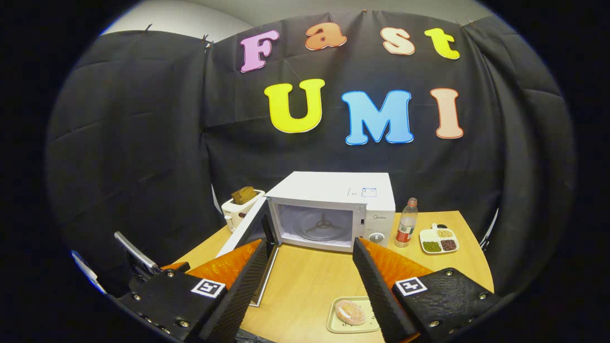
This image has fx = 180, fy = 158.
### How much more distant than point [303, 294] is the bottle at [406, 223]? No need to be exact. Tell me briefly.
The bottle at [406, 223] sits 10 cm further back.

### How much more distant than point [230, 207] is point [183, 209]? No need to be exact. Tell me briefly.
Point [183, 209] sits 30 cm further back.

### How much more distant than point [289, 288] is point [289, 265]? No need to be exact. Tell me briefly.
Point [289, 265] sits 10 cm further back.

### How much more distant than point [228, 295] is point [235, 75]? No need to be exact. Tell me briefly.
Point [235, 75] sits 84 cm further back.

